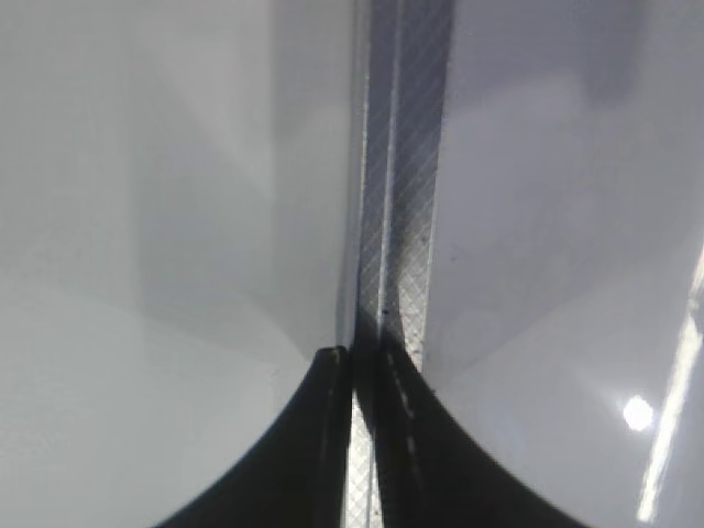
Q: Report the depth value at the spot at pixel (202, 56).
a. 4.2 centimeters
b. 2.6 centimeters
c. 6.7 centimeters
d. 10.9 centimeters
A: d
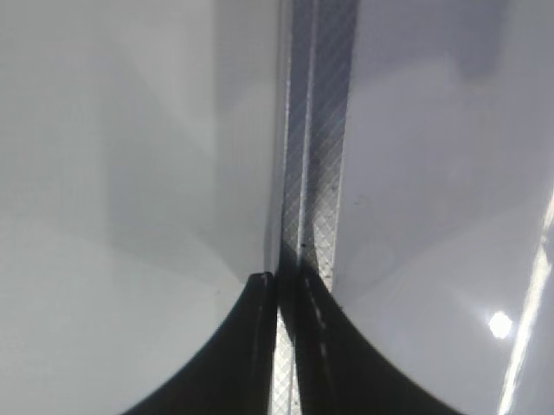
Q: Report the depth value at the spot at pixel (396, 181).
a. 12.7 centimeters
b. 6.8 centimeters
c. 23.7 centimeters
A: a
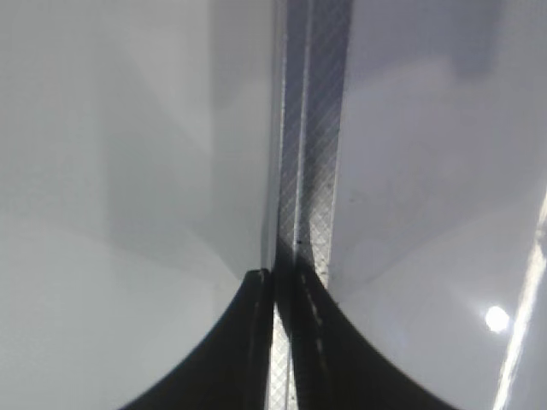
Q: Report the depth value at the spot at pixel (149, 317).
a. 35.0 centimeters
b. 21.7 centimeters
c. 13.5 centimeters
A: c
